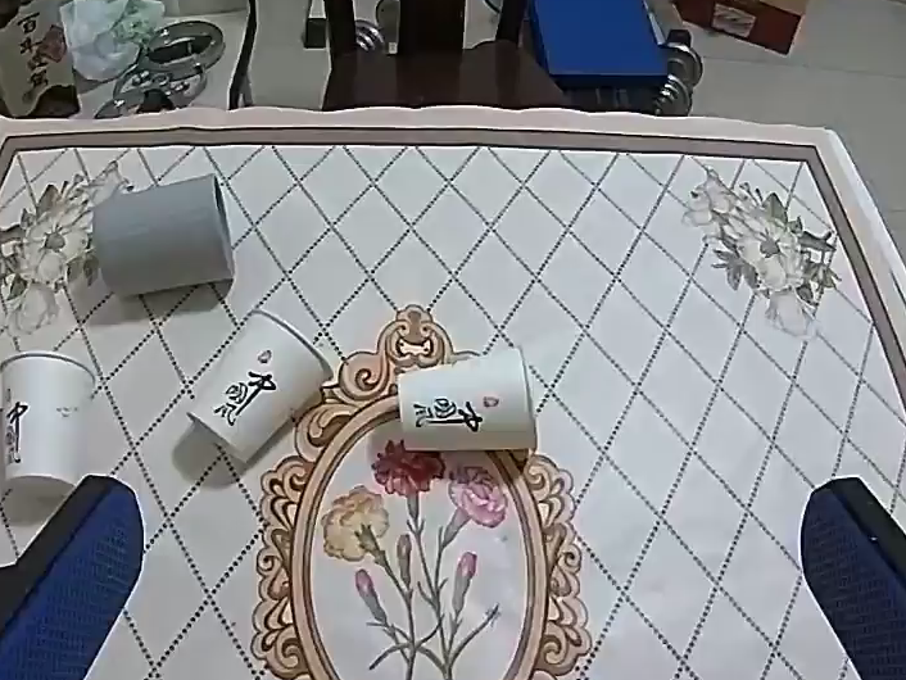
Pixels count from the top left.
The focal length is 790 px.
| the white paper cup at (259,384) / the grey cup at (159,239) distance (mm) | 149 |
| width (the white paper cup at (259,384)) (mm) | 64 |
